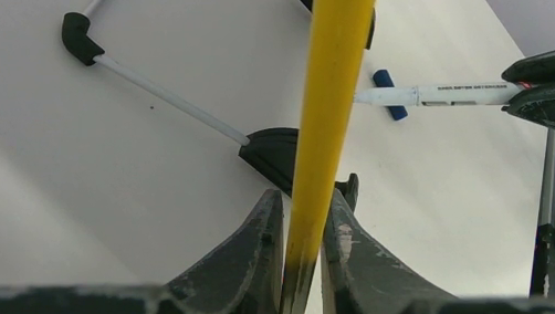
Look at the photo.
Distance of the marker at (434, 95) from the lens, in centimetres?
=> 21 centimetres.
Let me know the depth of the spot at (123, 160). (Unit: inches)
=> 8 inches.
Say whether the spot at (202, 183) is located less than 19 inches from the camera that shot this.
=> Yes.
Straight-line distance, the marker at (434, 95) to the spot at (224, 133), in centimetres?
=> 11 centimetres.
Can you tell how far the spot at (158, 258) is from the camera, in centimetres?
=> 21 centimetres.
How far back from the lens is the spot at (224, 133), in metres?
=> 0.25 metres.
